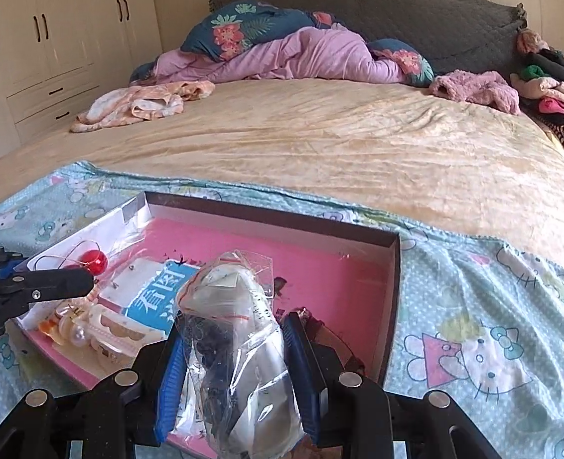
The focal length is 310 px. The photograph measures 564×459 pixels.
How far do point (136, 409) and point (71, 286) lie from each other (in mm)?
116

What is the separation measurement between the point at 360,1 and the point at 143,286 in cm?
197.9

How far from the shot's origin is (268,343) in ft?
0.298

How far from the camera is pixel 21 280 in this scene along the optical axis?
115mm

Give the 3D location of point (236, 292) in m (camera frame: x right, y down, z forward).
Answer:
(-0.016, 0.022, 0.104)

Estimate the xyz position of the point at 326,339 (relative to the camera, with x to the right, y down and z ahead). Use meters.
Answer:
(0.034, 0.078, 0.211)

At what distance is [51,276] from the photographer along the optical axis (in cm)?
13.4

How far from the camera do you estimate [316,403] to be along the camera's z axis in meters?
0.072

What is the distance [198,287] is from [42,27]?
8.131ft

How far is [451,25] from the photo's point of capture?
126.6cm

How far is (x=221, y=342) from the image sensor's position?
9.2cm

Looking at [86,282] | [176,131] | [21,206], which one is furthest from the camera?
[176,131]

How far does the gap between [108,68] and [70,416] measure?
2.728 metres

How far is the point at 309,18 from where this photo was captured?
1.373m

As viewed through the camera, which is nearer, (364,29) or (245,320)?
(245,320)

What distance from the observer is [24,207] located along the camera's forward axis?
0.415 meters

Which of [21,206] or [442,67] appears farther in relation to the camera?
[442,67]

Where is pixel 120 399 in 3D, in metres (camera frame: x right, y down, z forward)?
(-0.040, 0.044, 0.061)

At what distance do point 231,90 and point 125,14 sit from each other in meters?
1.876

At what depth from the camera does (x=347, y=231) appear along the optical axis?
29.0cm

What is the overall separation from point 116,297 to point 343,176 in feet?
1.140

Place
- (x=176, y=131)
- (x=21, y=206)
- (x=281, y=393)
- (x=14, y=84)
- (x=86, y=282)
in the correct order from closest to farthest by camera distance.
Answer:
1. (x=281, y=393)
2. (x=86, y=282)
3. (x=21, y=206)
4. (x=176, y=131)
5. (x=14, y=84)

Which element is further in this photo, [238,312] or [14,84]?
[14,84]
